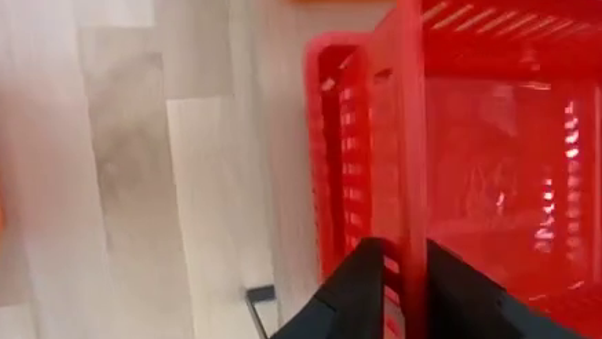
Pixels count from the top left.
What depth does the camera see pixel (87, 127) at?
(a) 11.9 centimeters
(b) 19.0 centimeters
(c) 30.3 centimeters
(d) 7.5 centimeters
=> c
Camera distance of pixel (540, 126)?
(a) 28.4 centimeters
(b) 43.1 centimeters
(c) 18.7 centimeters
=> c
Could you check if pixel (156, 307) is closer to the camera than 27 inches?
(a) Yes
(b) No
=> a
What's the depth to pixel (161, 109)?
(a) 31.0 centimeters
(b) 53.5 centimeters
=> a
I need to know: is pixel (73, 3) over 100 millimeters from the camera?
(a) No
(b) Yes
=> b
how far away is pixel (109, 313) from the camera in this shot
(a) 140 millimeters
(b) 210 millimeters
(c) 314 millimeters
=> c
